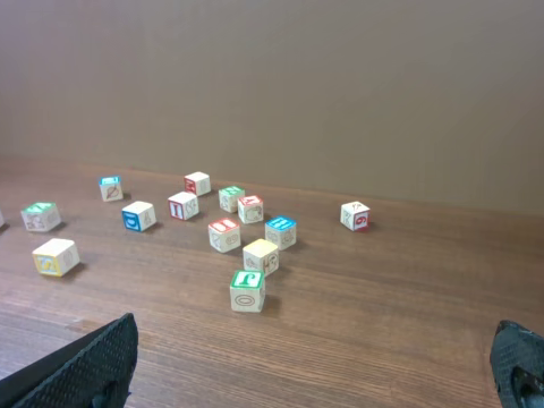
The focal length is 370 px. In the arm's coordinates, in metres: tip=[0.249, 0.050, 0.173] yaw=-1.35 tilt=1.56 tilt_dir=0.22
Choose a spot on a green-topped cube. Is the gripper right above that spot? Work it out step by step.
Green-topped cube: pixel (248, 279)
Going straight down, the gripper lands: below the picture
Gap right in the picture ~ -0.062 m
Gap up in the picture ~ 0.227 m
Picture right, in the arm's axes = (cos(yaw), sin(yaw)) = (cos(-1.35), sin(-1.35)) = (0.219, -0.976)
Picture up, in the arm's axes = (-sin(yaw), cos(yaw)) = (0.976, 0.219)
Move = gap right * picture right + gap up * picture up = -0.062 * (0.219, -0.976) + 0.227 * (0.976, 0.219) = (0.208, 0.110) m
Target = tip + move = (0.249, 0.050) + (0.208, 0.110) = (0.457, 0.160) m
Distance to move = sqrt(0.208**2 + 0.110**2) = 0.235 m
Lined up (within 0.02 m)? 0.235 >= 0.02, so no
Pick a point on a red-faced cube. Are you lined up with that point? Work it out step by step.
Red-faced cube: pixel (355, 211)
Going straight down, the gripper lands: below the picture
Gap right in the picture ~ 0.059 m
Gap up in the picture ~ 0.393 m
Picture right, in the arm's axes = (cos(yaw), sin(yaw)) = (cos(-1.35), sin(-1.35)) = (0.219, -0.976)
Picture up, in the arm's axes = (-sin(yaw), cos(yaw)) = (0.976, 0.219)
Move = gap right * picture right + gap up * picture up = 0.059 * (0.219, -0.976) + 0.393 * (0.976, 0.219) = (0.396, 0.028) m
Target = tip + move = (0.249, 0.050) + (0.396, 0.028) = (0.645, 0.078) m
Distance to move = sqrt(0.396**2 + 0.028**2) = 0.397 m
Lined up (within 0.02 m)? 0.397 >= 0.02, so no
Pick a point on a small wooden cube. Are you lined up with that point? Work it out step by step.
Small wooden cube: pixel (54, 255)
Going straight down, the gripper lands: below the picture
Gap right in the picture ~ -0.282 m
Gap up in the picture ~ 0.265 m
Picture right, in the arm's axes = (cos(yaw), sin(yaw)) = (cos(-1.35), sin(-1.35)) = (0.219, -0.976)
Picture up, in the arm's axes = (-sin(yaw), cos(yaw)) = (0.976, 0.219)
Move = gap right * picture right + gap up * picture up = -0.282 * (0.219, -0.976) + 0.265 * (0.976, 0.219) = (0.197, 0.333) m
Target = tip + move = (0.249, 0.050) + (0.197, 0.333) = (0.446, 0.383) m
Distance to move = sqrt(0.197**2 + 0.333**2) = 0.387 m
Lined up (within 0.02 m)? 0.387 >= 0.02, so no
